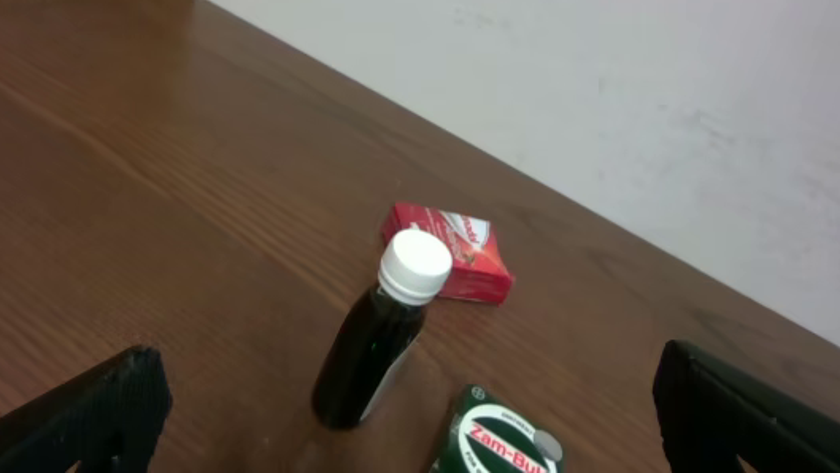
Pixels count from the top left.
Work out whether, in its camera frame, the gripper shifts up or down to point straight at the green Zam-Buk box seen at column 496, row 443.
down

Looking down the gripper's axis, how far ahead of the tips is the dark bottle?
10.8 cm

What is the projected distance from the fingertips to the red box seen at column 481, row 280 along the approach direction?
23.7 cm

my fingertips and the white cap, less than 5 cm apart? (yes/no)
no

In the left-right direction, how far is the dark bottle from the fingers?
0.6 cm left

